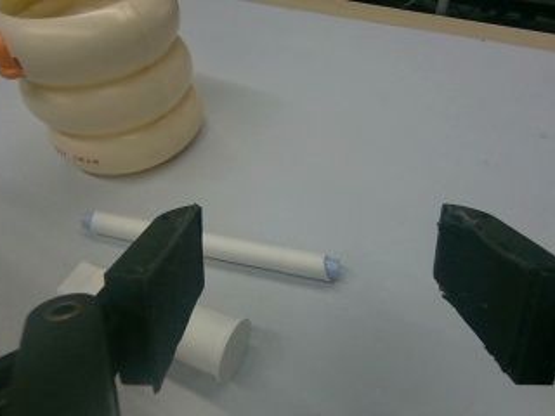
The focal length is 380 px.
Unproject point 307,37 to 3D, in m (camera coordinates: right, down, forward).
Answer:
(0.030, -0.166, 0.364)

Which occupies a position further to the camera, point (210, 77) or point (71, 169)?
point (210, 77)

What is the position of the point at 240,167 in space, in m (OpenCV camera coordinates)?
(-0.024, -0.027, 0.248)

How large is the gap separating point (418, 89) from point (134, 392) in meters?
0.276

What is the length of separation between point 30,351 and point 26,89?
20.2 cm

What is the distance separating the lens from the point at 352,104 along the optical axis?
285 millimetres

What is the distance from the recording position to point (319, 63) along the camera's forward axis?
1.082 feet

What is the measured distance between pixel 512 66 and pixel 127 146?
0.304 metres

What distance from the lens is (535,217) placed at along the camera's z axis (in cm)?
20.3

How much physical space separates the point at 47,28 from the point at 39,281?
0.127 metres

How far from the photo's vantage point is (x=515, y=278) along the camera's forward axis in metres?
0.070

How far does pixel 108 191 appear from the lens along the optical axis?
0.242 m

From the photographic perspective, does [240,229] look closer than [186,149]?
Yes

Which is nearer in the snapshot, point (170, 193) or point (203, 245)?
point (203, 245)

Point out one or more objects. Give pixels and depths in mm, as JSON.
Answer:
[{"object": "thin white stick", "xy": [214, 247], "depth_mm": 196}, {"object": "short white tube", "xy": [208, 333], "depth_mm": 148}]

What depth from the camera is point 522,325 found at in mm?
68

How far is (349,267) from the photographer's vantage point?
192mm

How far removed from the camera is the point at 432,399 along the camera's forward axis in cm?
14.9
